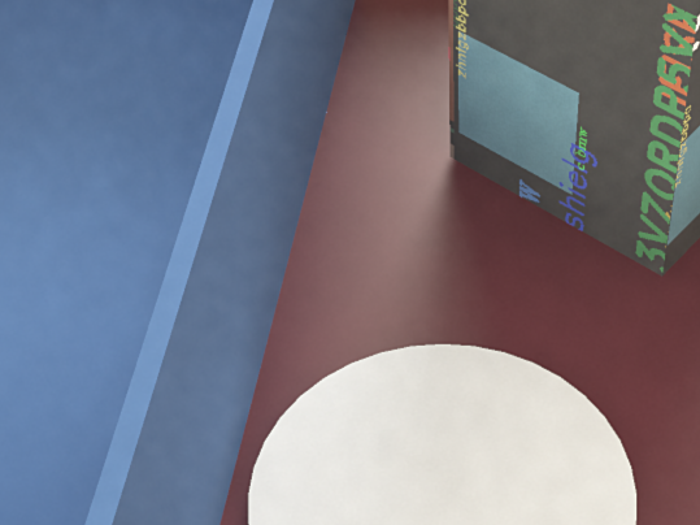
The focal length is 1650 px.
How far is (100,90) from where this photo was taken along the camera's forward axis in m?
0.48

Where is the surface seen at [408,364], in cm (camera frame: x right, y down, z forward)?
(1.4, 2.5, 40.2)

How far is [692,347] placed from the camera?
405mm

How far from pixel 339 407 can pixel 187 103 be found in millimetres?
119

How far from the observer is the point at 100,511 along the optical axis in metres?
0.29

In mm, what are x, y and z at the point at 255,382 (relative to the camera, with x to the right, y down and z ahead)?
(-23, 29, 404)

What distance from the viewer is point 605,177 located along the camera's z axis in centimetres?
41.2

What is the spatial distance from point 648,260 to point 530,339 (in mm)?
39

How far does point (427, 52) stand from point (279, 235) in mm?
95

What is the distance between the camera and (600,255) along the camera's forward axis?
1.402 ft

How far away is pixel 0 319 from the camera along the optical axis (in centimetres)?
42.0

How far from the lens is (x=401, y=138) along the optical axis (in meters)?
0.46

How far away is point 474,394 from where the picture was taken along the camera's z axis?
394 mm

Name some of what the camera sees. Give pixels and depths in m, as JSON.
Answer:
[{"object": "coaster", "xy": [442, 510], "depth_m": 0.373}]
